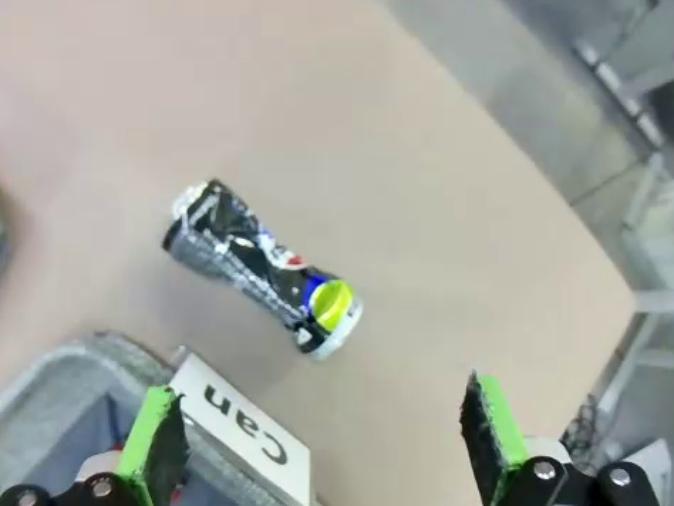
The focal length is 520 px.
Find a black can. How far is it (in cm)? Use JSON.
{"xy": [262, 269], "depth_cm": 31.3}
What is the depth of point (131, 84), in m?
0.347
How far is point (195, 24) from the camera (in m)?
0.360
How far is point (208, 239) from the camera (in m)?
0.299
